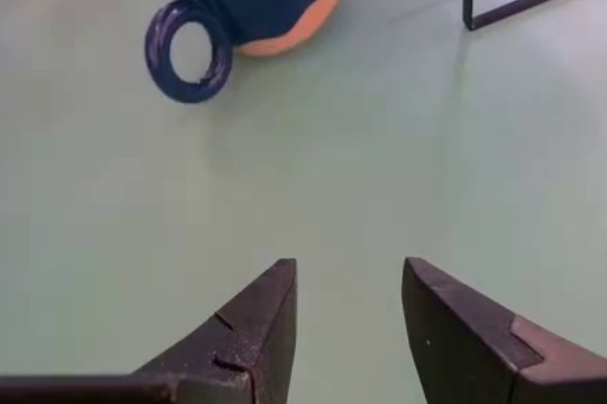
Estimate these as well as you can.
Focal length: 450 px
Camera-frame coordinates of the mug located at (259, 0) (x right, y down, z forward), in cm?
[-3.8, -13.0, 27.9]
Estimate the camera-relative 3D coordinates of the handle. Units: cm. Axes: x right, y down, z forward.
[-8.3, -12.3, 27.7]
